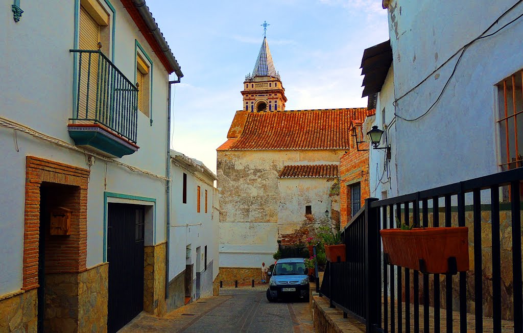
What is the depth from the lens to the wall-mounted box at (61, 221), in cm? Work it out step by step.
Edge pixels: (60, 207), (60, 235)
Actual size across the view ≈ 37.7 cm
Apparent size = 235 - 207 = 28 px
Focal length ≈ 480 px
Distance = focal length × actual size / apparent size = 480 × 37.7 / 28 = 646.3 cm
